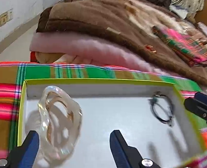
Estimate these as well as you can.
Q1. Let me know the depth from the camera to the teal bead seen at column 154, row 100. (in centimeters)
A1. 26.7 centimeters, roughly.

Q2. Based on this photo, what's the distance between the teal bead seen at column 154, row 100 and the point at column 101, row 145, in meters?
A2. ~0.136 meters

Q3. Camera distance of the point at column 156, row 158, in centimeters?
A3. 19.5 centimeters from the camera.

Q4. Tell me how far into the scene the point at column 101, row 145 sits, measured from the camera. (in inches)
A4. It's 7.3 inches away.

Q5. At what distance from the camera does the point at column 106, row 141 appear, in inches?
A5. Somewhere near 7.5 inches.

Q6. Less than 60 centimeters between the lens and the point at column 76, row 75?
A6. yes

